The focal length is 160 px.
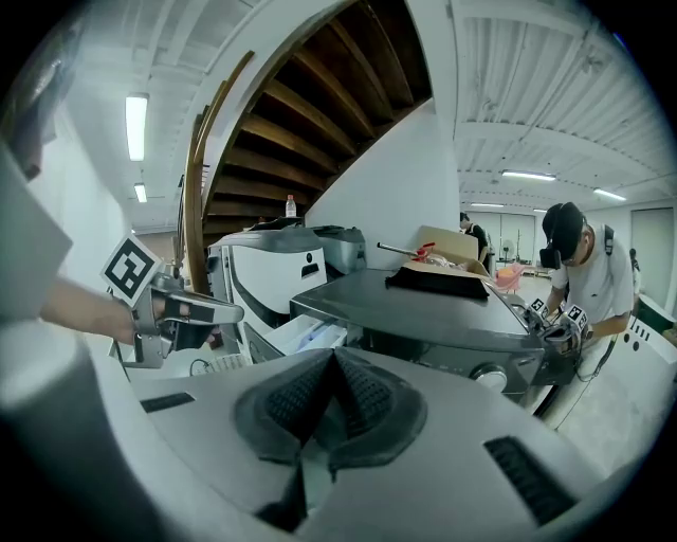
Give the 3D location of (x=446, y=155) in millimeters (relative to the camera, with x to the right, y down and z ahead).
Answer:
(1154, -1195, 1280)

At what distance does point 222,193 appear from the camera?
3.648 feet

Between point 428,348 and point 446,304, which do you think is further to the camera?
point 446,304

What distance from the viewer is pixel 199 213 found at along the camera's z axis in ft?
3.677

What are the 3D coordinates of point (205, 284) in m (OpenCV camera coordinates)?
(-1.239, 0.151, 1.251)

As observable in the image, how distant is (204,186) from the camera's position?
1.045 metres

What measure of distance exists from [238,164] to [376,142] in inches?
54.53

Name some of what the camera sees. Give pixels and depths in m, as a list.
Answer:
- drawer (308, 338): 0.355 m

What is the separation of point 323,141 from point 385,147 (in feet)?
2.222

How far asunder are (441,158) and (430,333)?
1.874 m

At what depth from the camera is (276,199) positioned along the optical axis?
159.1cm

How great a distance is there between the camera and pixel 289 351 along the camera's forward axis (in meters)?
0.318

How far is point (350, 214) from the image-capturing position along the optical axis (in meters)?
1.763

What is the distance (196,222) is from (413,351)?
1.719m

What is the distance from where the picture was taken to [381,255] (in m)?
1.710

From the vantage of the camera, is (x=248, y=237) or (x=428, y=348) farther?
(x=248, y=237)

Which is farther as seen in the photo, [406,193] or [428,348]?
[406,193]

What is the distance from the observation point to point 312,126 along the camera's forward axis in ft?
3.340
